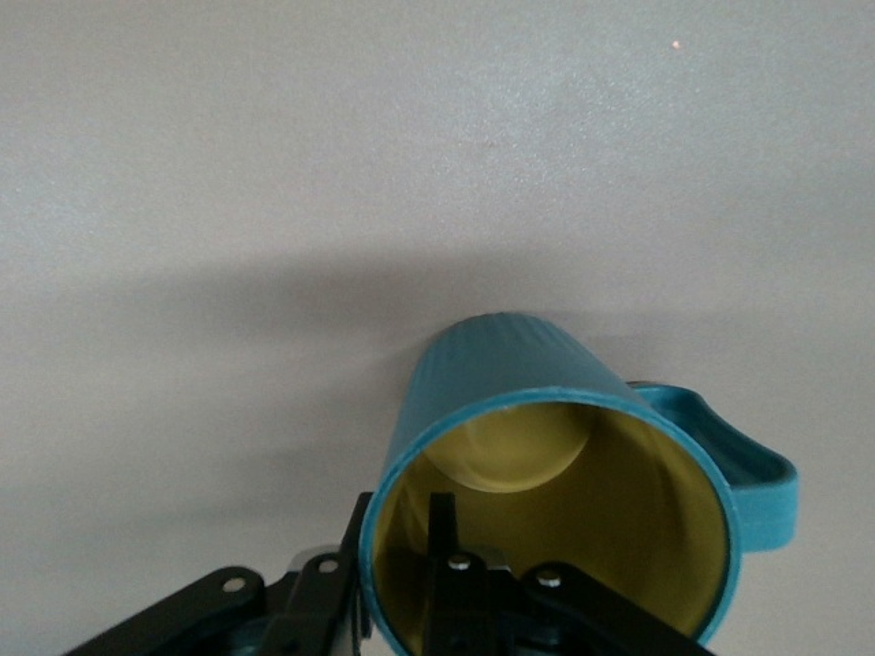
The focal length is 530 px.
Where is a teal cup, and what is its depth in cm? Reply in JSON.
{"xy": [596, 472], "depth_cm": 18.4}
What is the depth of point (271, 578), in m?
0.23
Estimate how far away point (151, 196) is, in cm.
18.8
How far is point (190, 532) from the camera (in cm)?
22.0
